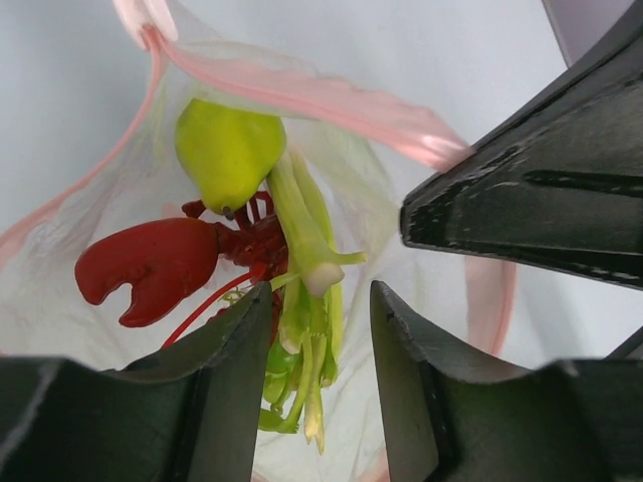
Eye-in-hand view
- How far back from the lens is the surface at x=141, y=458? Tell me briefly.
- I'd say 2.1 inches.
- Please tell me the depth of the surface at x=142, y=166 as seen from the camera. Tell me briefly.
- It's roughly 14.9 inches from the lens.
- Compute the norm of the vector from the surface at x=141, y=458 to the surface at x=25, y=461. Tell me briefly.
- Around 0.9 inches.
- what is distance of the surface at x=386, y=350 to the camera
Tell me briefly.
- It's 4.5 inches away.
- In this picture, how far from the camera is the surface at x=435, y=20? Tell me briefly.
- Estimated at 21.2 inches.
